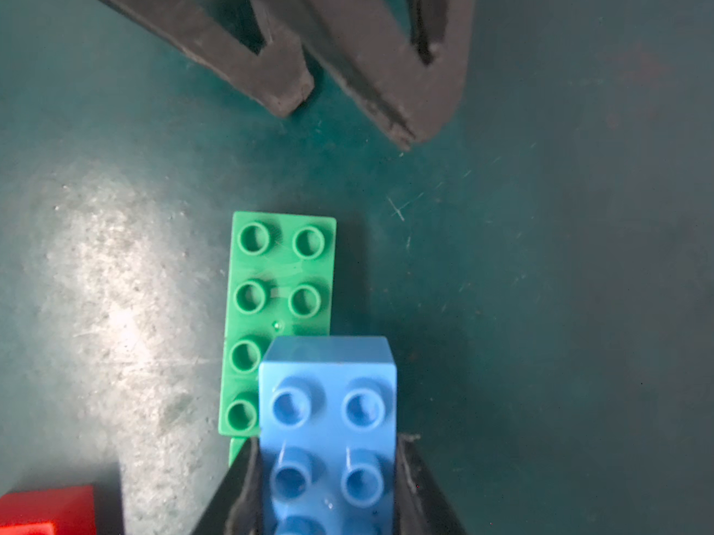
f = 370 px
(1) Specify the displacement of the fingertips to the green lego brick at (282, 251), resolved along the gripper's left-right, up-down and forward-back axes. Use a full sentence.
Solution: In the end effector's own frame, reaching the green lego brick at (282, 251) takes a move of 1.4 centimetres left, 4.0 centimetres up and 3.7 centimetres forward.
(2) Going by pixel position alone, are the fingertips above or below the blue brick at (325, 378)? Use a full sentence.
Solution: The fingertips appear below the blue brick at (325, 378) in the image.
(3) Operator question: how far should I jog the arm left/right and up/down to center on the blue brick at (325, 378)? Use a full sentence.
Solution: The end effector points straight at the blue brick at (325, 378) after shifting 0.2 centimetres left and 3.0 centimetres up.
